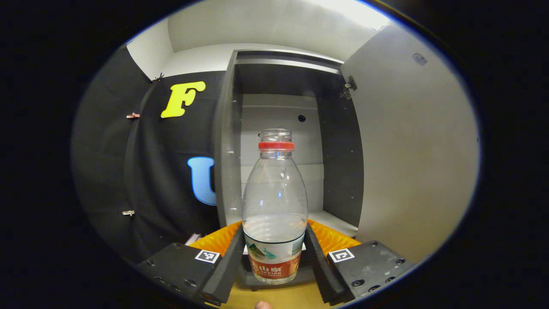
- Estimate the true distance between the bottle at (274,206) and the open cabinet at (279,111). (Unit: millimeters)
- 562 millimeters
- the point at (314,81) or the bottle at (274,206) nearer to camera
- The bottle at (274,206)
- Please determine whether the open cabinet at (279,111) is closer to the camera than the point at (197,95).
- Yes
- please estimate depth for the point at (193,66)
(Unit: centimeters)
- 75.8 centimeters
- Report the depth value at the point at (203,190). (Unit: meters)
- 0.636 meters
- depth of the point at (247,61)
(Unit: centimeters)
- 32.0 centimeters
